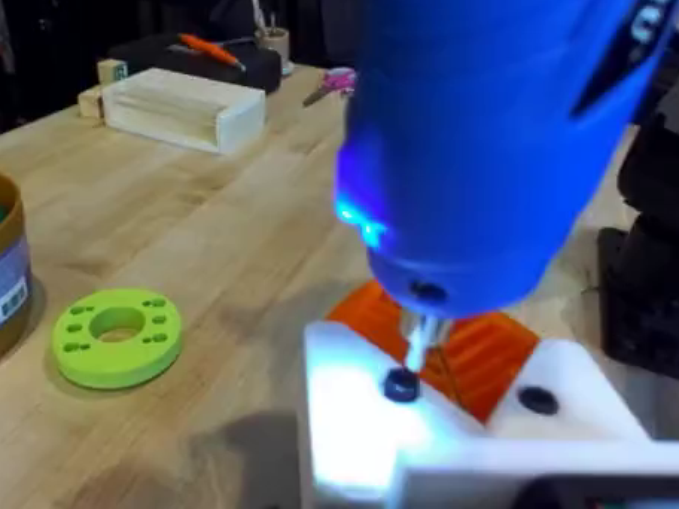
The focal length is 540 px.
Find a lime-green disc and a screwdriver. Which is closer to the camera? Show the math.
Lime-green disc: pixel (118, 335), depth: about 39.5 cm
Screwdriver: pixel (508, 122), depth: about 9.4 cm
Comparison: 9.4 < 39.5
Closer: screwdriver
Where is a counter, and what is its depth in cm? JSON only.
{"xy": [240, 210], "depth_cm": 56.2}
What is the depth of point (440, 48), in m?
0.090
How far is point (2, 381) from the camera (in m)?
0.359
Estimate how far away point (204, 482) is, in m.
0.306
